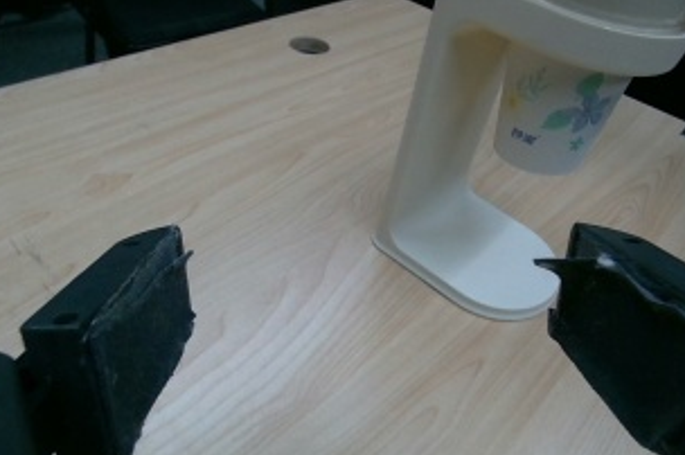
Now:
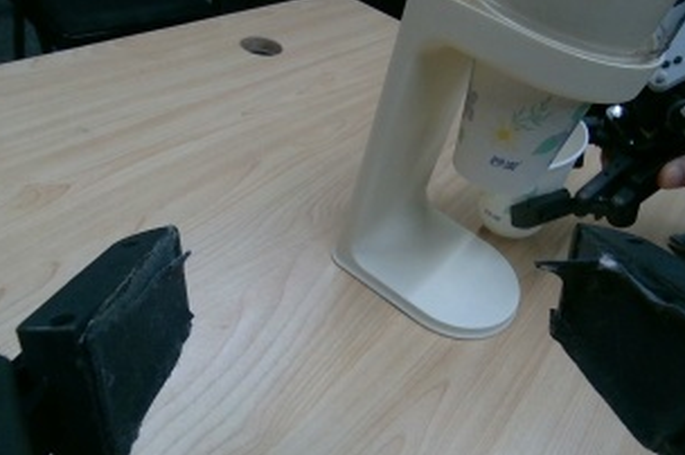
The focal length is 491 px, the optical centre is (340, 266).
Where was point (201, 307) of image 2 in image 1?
[246, 284]
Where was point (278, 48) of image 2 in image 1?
[325, 47]
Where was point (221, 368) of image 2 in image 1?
[265, 339]
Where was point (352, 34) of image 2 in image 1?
[398, 31]
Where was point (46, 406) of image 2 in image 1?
on the gripper
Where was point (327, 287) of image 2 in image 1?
[367, 268]
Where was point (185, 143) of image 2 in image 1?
[236, 136]
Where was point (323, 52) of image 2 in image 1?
[369, 49]
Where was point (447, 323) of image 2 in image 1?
[483, 303]
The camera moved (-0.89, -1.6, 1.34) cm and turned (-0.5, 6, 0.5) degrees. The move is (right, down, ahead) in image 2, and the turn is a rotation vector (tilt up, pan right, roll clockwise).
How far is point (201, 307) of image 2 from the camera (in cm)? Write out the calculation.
Match in image 1: (246, 284)
Lens distortion: small
Corrected for the turn = (246, 284) rotated by (0.5, -6, -0.5) degrees = (192, 281)
Disparity in y = 281 - 307 = -26 px
Pixels from centre = 281 - 266 = 15 px
Depth = (focal length × move down - pixels from centre × move ahead) / disparity = (491 × (-1.6) - 15 × 1.34) / (-26) = (-785.6 - 20.1) / (-26) = -805.7 / (-26) = 31.0 cm
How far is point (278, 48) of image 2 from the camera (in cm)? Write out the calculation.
Match in image 1: (325, 47)
Lens distortion: small
Corrected for the turn = (325, 47) rotated by (0.5, -6, -0.5) degrees = (271, 40)
Disparity in y = 40 - 48 = -8 px, too small to triangulate
Depth ≈ 57.4 cm
